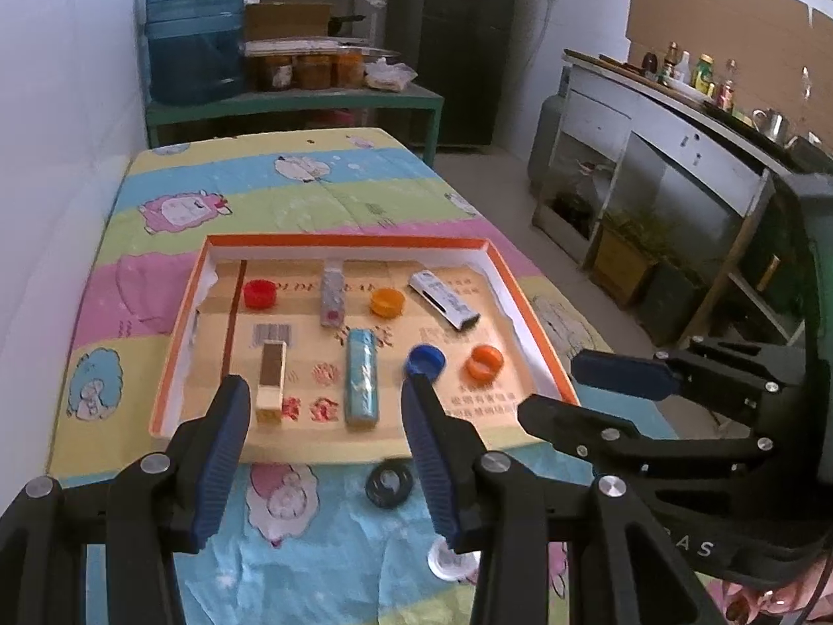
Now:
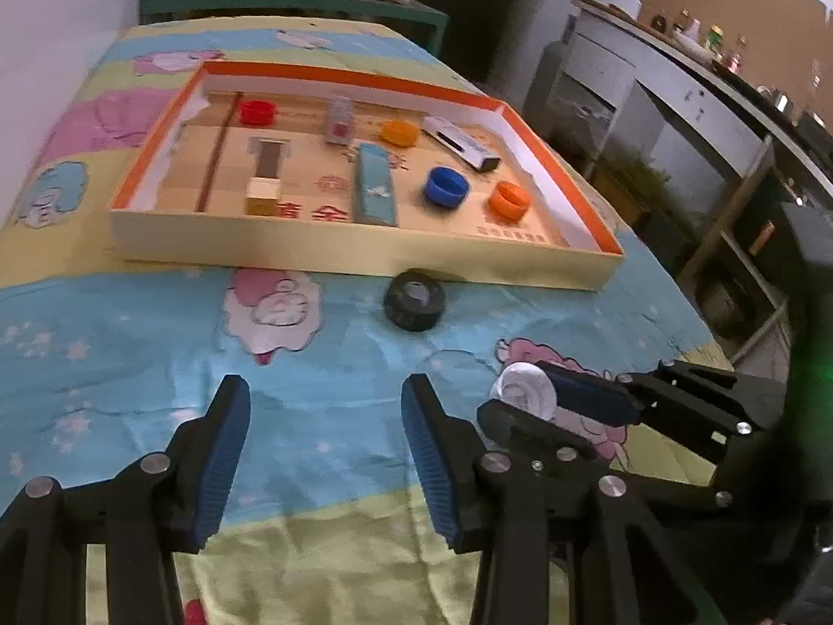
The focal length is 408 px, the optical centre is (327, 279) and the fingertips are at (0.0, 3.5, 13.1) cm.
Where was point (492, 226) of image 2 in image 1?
[466, 393]
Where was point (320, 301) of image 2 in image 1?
[317, 492]
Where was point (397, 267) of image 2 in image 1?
[377, 456]
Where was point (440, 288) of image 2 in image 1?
[409, 474]
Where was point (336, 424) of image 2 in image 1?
[328, 580]
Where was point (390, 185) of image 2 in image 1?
[374, 375]
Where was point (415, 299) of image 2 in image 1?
[388, 488]
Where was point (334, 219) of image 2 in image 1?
[328, 416]
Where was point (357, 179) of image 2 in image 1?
[347, 370]
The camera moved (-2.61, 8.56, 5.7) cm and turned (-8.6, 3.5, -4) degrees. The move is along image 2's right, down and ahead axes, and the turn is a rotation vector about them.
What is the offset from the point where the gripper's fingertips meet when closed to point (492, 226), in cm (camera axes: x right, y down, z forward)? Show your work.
In image 1: (466, 393)
Lens distortion: too large to triangulate
Depth by eye ~ 25.6 cm
Right of the camera ~ 11.1 cm
Down from the camera ~ -3.6 cm
From the fingertips = (right, down, depth) - fingertips = (11.1, -3.6, 25.6) - (0.0, 3.5, 13.1) = (11.1, -7.1, 12.5) cm
Between the fingers? no
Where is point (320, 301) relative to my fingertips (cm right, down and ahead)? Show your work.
In image 1: (317, 492)
Lens distortion: too large to triangulate
Depth by eye ~ 19.2 cm
Right of the camera = (x - centre x) * depth / focal length = (320 - 327) * 19.2 / 408 = -0.3 cm
Down from the camera = (y - centre y) * depth / focal length = (301 - 279) * 19.2 / 408 = 1.0 cm
From the fingertips = (right, down, depth) - fingertips = (-0.3, 1.0, 19.2) - (0.0, 3.5, 13.1) = (-0.3, -2.5, 6.1) cm
Between the fingers? no
